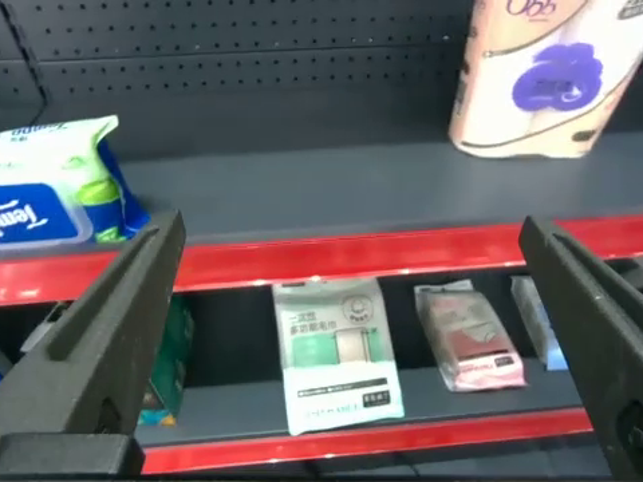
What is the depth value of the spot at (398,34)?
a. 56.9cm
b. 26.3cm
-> a
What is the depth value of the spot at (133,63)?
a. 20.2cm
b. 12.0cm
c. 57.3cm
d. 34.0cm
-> c
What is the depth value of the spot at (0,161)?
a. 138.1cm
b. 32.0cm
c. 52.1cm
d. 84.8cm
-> b
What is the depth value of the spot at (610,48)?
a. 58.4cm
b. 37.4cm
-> b
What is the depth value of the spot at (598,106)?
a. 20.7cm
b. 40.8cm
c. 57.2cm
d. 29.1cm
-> b
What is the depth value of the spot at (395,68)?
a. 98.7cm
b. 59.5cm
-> b
